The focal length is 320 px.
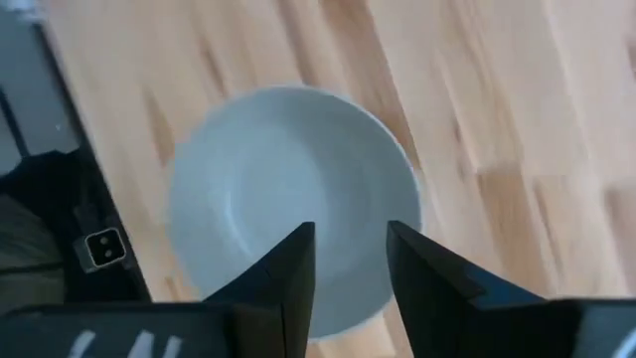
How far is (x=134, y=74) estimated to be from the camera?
39.2 centimetres

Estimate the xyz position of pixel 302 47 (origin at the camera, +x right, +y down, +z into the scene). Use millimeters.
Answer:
(-20, -134, 327)

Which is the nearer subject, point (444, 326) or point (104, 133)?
point (444, 326)

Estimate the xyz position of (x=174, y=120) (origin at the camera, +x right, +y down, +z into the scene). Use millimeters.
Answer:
(-178, -70, 387)

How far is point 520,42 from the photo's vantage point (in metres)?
0.273

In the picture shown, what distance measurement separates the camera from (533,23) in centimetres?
26.8

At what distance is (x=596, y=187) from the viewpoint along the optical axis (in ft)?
0.902

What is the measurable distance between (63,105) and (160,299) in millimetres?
298

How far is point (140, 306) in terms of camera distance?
0.035 metres

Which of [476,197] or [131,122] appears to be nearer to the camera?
[476,197]

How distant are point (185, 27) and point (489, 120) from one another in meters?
0.336

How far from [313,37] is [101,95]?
0.964 feet

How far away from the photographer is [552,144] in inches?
10.99

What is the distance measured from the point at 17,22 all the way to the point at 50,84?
0.297 feet

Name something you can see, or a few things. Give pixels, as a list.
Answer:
- top bowl (288, 199)

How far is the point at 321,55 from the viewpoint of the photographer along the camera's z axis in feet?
1.059

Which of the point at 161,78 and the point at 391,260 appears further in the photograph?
the point at 161,78

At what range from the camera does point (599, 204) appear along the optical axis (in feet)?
0.907
